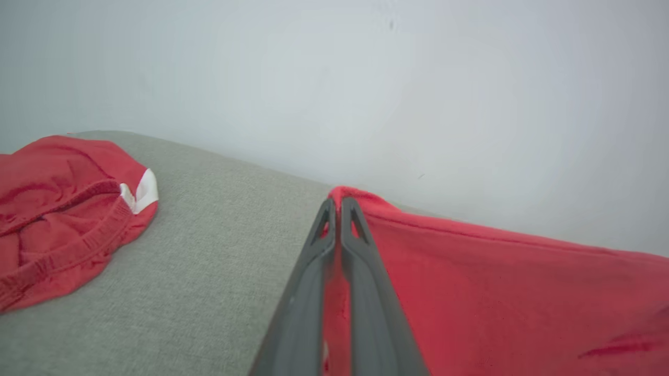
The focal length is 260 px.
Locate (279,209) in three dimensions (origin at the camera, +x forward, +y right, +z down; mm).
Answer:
(333, -72, 13)

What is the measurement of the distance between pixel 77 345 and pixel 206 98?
46.9 centimetres

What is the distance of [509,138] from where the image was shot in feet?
1.733

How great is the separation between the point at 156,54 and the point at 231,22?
0.535 feet

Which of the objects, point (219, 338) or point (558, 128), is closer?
point (219, 338)

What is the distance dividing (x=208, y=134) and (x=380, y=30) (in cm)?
40.1

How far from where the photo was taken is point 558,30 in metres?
0.416

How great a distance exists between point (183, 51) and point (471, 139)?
59.6 centimetres

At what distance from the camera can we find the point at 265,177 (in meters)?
0.400

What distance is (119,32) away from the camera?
445 mm

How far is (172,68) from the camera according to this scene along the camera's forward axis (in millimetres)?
477

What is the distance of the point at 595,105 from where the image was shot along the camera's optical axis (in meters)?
0.481

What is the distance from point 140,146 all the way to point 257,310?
336mm

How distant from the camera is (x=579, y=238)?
661 millimetres

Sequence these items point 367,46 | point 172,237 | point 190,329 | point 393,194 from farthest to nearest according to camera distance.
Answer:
point 393,194 → point 367,46 → point 172,237 → point 190,329

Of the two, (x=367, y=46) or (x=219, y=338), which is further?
(x=367, y=46)

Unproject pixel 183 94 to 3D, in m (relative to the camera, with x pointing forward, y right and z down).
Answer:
(0.503, -0.306, -0.213)

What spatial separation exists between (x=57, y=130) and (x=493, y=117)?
955 mm

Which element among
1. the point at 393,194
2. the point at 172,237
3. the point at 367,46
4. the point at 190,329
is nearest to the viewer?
the point at 190,329

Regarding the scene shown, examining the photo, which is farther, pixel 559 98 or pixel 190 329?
pixel 559 98

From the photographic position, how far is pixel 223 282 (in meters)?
0.227

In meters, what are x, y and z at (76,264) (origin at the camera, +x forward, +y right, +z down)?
(0.185, -0.199, 0.050)

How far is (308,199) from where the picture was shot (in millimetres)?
372
